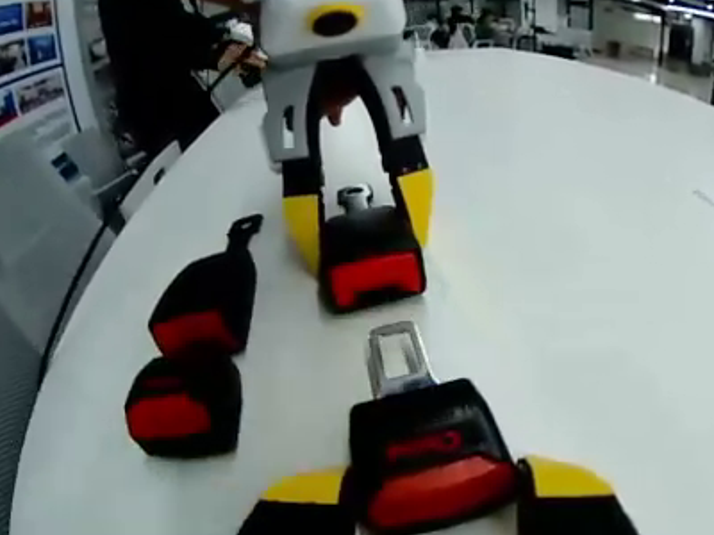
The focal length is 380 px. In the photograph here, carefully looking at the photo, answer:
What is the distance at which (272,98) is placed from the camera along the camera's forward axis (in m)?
0.201

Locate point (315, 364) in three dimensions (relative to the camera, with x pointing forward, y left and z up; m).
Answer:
(0.170, 0.020, -0.044)

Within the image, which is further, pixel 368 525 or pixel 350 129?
pixel 350 129

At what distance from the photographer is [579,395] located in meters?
0.126

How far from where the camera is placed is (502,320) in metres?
0.168

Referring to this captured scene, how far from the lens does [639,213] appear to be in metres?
0.221

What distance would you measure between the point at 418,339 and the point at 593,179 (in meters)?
0.236

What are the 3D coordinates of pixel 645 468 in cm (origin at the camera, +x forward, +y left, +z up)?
(9.2, -10.2, -7.2)

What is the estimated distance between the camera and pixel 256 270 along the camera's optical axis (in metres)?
0.229

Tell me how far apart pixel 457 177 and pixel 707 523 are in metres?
0.294

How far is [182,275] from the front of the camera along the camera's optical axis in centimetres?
20.4

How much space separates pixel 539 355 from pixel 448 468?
0.080m

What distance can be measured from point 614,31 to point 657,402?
6459mm

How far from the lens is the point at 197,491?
12.6 centimetres

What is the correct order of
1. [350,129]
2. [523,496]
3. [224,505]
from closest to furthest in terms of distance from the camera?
1. [523,496]
2. [224,505]
3. [350,129]

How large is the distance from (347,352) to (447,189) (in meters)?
0.169

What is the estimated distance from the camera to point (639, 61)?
12.636ft

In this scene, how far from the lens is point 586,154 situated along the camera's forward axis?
1.051ft

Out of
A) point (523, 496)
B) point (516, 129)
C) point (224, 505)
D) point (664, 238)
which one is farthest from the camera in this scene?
point (516, 129)

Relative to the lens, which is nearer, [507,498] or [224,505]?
[507,498]

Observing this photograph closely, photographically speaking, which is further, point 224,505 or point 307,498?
point 224,505

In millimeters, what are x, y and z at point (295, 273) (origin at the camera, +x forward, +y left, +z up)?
(232, 38, -3)

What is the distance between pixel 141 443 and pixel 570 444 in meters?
0.173
